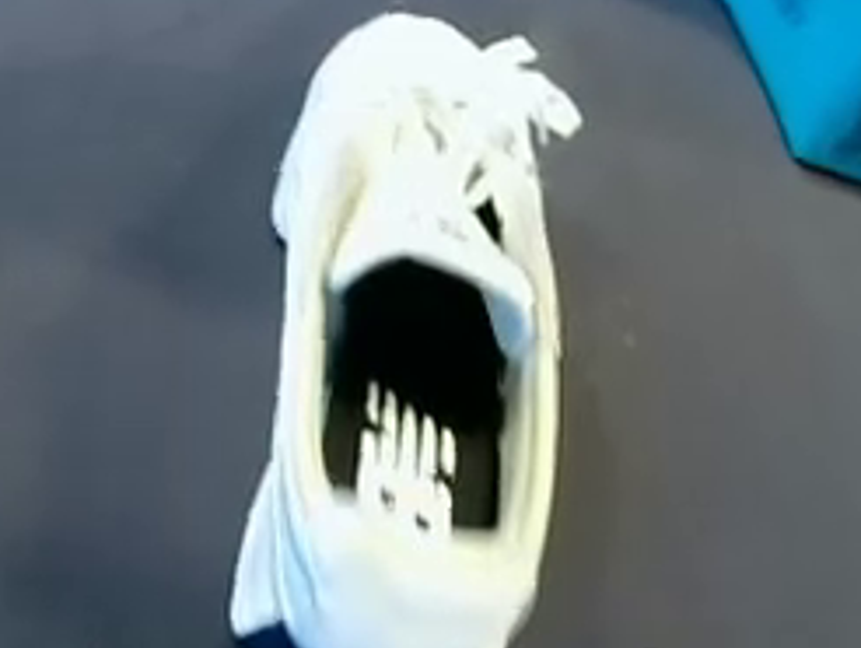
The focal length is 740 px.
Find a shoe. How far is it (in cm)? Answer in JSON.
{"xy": [428, 502], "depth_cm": 22.8}
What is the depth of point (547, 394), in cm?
20.3
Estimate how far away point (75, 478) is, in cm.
25.7
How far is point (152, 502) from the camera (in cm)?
25.6
